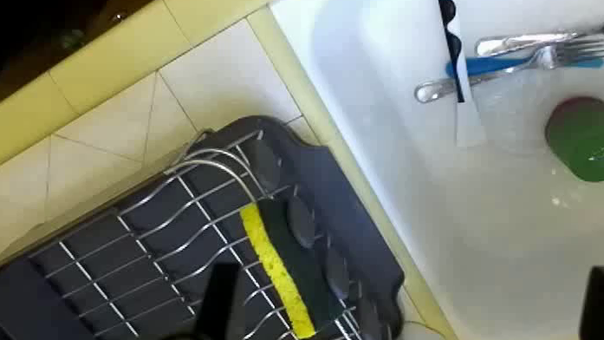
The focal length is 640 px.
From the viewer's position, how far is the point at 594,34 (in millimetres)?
714

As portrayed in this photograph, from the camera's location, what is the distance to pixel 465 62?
75.1 cm

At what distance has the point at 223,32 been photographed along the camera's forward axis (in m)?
0.638

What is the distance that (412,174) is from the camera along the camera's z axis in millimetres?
823

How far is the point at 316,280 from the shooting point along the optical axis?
1.829ft

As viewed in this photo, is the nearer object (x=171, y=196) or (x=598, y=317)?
(x=598, y=317)

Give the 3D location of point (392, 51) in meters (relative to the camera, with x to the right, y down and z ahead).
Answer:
(0.107, -0.138, 0.764)

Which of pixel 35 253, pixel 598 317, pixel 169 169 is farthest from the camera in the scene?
pixel 35 253

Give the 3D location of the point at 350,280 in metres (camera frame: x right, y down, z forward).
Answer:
(0.050, 0.114, 0.646)

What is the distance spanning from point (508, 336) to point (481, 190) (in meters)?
0.187

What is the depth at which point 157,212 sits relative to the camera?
0.674 meters

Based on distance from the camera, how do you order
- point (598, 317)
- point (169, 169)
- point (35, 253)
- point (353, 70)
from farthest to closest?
point (353, 70), point (35, 253), point (169, 169), point (598, 317)

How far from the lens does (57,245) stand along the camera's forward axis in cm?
71.2

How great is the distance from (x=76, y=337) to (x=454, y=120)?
20.99 inches

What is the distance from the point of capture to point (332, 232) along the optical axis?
648 millimetres

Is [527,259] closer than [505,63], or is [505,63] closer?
[505,63]

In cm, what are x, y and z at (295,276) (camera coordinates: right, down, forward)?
(-0.5, 8.8, 52.2)

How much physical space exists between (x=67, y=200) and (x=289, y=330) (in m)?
0.307

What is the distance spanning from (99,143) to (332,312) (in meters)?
0.336

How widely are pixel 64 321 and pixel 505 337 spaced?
54.3cm

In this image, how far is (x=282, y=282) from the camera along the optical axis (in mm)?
517

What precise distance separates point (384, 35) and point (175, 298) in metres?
0.392
